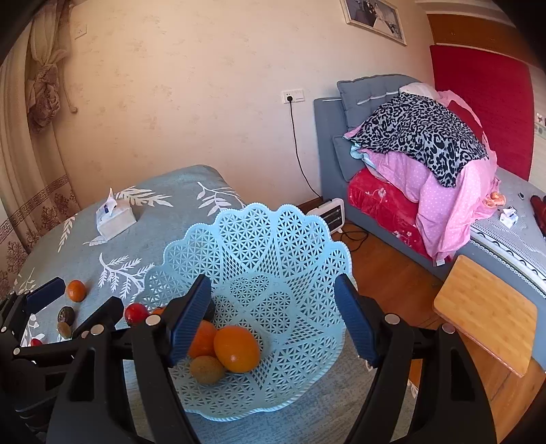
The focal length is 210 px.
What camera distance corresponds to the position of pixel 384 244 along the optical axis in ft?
4.122

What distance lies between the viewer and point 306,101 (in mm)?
1314

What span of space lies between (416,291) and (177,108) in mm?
1698

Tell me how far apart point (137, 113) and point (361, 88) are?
1.460m

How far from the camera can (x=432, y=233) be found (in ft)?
2.725

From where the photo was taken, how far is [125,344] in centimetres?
6.0

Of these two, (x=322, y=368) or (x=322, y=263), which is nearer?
(x=322, y=368)

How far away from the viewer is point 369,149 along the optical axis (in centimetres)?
115.8

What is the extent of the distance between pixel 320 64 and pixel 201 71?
884mm

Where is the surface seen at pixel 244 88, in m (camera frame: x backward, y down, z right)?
(-1.106, -0.840, -0.164)

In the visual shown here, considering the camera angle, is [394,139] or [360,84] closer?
[394,139]

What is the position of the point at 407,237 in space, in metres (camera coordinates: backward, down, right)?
(-1.016, 0.074, 0.780)

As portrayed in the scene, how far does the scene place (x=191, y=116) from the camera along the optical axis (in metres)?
1.049

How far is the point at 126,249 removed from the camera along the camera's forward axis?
0.337 m

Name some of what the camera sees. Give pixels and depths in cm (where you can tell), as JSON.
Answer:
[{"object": "red tomato", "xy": [135, 313], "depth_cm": 15.3}, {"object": "wooden stool", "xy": [485, 318]}, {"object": "brown kiwi", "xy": [206, 369], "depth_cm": 13.0}, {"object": "tissue pack", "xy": [113, 219], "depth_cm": 36.9}, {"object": "small tomato", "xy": [36, 342]}, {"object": "light blue lattice basket", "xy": [273, 236], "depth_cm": 23.5}]

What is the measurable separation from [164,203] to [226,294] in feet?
1.128

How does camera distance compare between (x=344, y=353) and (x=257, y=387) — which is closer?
(x=257, y=387)

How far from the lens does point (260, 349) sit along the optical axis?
0.166 metres
